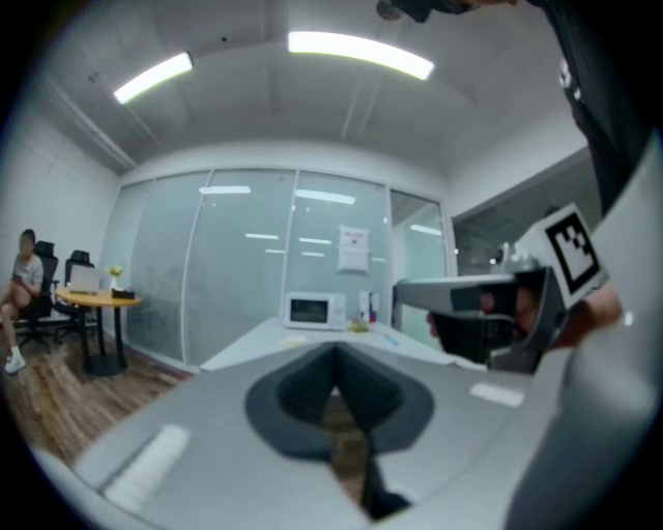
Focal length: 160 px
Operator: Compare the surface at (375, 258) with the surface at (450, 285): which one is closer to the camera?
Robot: surface at (450, 285)
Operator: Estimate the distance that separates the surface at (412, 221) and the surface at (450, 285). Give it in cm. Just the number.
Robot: 206
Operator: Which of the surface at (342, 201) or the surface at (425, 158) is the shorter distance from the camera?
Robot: surface at (342, 201)
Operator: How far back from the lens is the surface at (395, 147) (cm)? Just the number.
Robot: 193
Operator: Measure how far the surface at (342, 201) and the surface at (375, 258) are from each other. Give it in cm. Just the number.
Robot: 72
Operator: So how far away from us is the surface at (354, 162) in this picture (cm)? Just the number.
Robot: 176
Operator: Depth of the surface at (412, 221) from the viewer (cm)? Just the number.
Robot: 184
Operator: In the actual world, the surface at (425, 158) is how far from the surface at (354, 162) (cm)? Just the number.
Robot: 131
